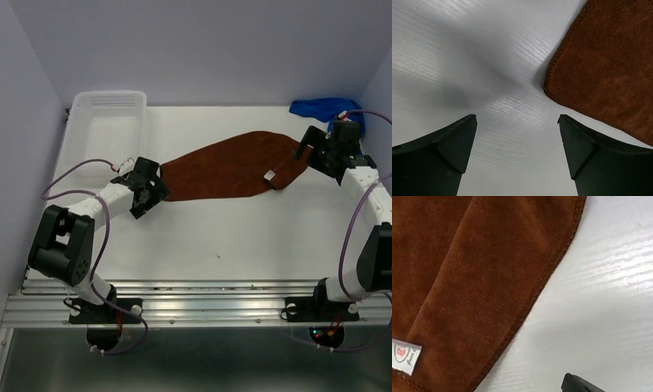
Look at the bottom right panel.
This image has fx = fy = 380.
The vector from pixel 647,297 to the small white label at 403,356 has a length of eighteen centimetres.
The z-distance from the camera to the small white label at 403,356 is twenty-seven centimetres.
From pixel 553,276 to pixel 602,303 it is four centimetres.
